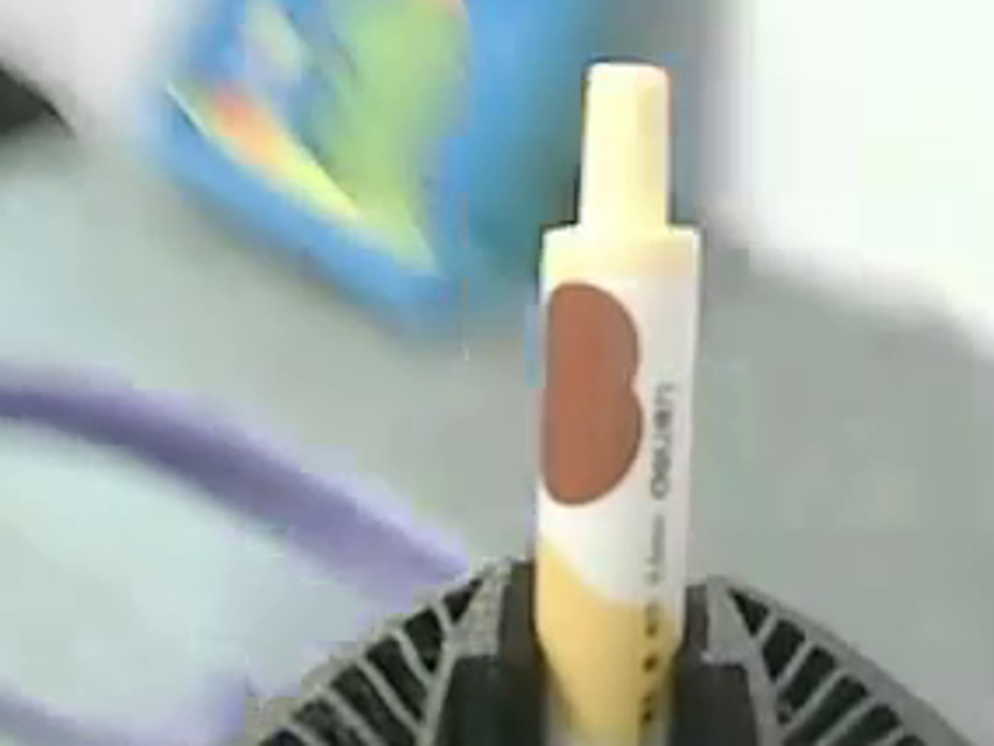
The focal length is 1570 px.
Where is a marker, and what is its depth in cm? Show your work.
Location: (617, 267)
Endpoints: (538, 603), (685, 606)
Span in pixels = √((685 − 538)² + (606 − 603)²) = 147 px
Real span ≈ 1.1 cm
Depth = focal length × real span ÷ span in pixels = 1570 × 1.1 ÷ 147 = 11.7 cm
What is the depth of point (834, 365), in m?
0.585
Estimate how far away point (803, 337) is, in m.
0.602
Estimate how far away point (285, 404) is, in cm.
54.9
